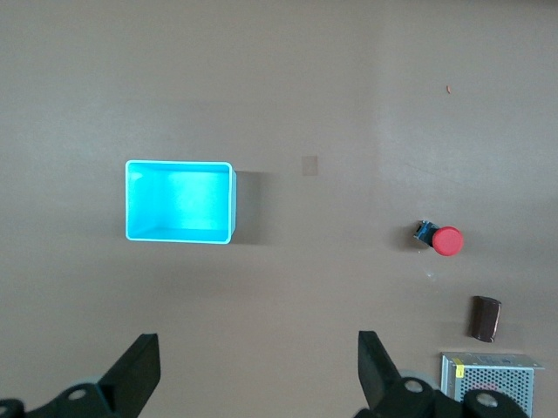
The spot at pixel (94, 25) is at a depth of 506mm.
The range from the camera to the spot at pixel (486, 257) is 508mm.
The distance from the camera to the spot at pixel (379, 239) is 512mm.
